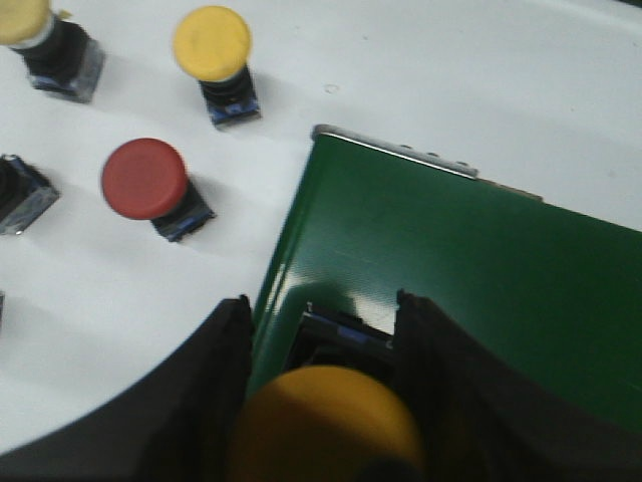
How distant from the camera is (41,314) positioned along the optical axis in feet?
0.94

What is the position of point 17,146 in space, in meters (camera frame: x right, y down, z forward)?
(-0.185, -0.044, 0.302)

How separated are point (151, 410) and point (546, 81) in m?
0.32

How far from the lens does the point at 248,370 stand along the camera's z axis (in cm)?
12.3

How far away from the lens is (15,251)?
29.1 cm

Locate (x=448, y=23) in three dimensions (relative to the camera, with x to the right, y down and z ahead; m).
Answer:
(0.082, -0.126, 0.321)

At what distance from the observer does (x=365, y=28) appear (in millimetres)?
319

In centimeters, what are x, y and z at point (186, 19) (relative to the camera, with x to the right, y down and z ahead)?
(-6.5, -9.6, 23.8)

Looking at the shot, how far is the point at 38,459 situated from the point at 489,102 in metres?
0.30

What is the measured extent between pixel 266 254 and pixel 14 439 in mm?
171

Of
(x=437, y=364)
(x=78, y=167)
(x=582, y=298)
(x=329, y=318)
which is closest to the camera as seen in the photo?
(x=437, y=364)

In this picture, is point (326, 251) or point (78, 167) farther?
point (78, 167)

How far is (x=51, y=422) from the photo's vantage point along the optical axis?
0.28m

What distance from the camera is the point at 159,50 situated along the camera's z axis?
0.31 m

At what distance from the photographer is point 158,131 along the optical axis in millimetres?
305

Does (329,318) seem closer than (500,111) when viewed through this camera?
Yes

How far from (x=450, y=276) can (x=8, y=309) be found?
0.25 meters

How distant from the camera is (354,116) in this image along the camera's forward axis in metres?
0.31

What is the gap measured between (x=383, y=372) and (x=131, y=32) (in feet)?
0.90

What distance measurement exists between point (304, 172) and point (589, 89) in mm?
203

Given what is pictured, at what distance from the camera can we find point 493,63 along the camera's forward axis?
0.32 m

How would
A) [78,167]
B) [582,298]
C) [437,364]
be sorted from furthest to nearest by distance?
[78,167]
[582,298]
[437,364]

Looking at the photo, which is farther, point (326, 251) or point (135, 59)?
point (135, 59)
